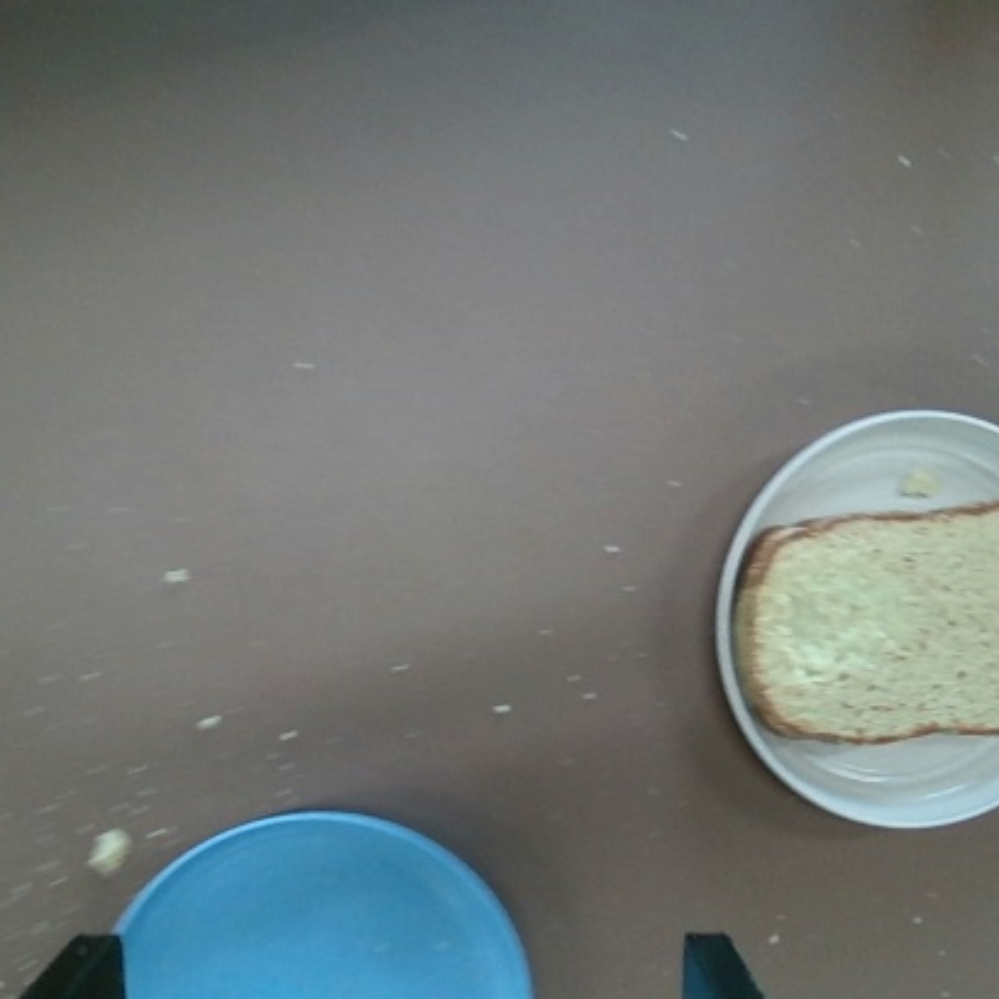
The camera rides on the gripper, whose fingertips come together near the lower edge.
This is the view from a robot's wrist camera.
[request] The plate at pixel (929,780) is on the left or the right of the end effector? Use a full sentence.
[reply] Relative to the gripper, the plate at pixel (929,780) is on the right.
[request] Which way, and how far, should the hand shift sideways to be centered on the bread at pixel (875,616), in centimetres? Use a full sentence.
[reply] Taken left-right from the claw, the bread at pixel (875,616) is located 20.3 centimetres to the right.
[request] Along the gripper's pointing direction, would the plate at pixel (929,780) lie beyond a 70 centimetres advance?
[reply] no
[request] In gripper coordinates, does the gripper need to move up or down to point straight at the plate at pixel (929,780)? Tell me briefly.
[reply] The gripper should go down.
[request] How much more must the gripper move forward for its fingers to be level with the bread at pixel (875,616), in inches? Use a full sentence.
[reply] Along where the gripper points, the separation between its tips and the bread at pixel (875,616) is 11.3 inches.
